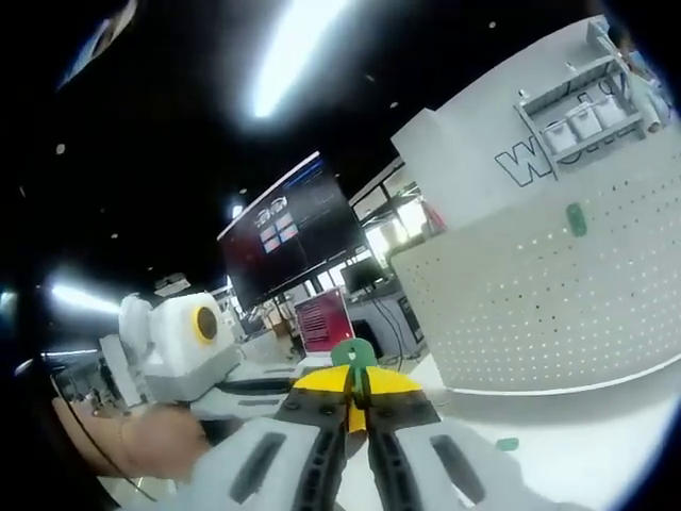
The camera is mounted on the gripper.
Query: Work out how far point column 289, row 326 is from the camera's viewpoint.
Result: Point column 289, row 326 sits about 4.44 meters away.
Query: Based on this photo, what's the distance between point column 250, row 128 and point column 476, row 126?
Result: Looks like 2.55 meters.
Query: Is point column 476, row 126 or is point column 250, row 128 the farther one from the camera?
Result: Point column 476, row 126 is deeper.
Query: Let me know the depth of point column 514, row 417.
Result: 0.27 meters or so.
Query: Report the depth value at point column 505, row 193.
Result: About 2.13 meters.
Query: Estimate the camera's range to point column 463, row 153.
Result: Point column 463, row 153 sits about 2.31 meters away.
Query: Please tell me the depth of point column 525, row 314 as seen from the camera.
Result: Estimated at 0.29 meters.
